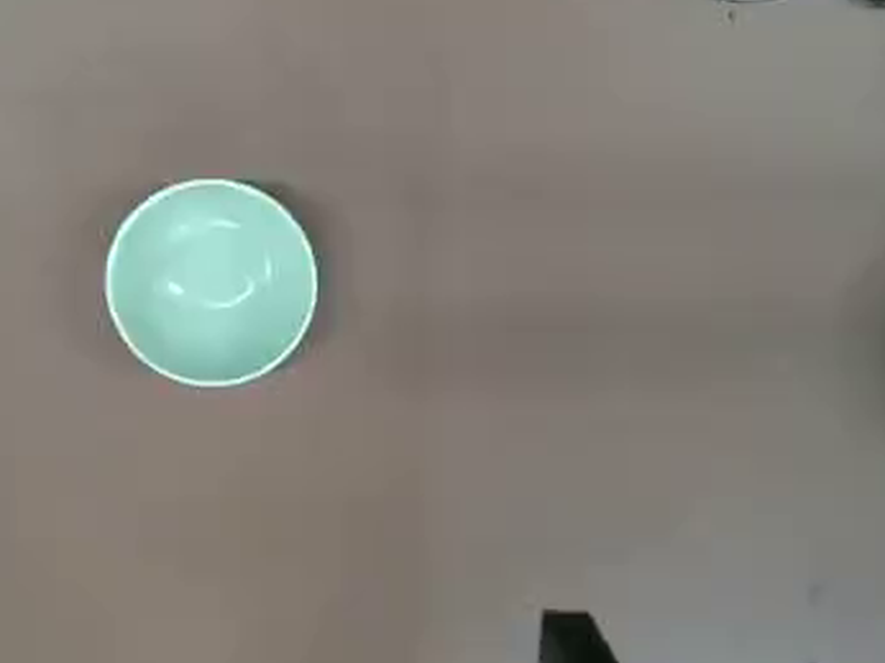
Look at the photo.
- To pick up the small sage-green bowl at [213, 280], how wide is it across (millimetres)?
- Maybe 123 mm.
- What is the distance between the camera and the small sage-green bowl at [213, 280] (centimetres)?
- 60.0 cm or so.
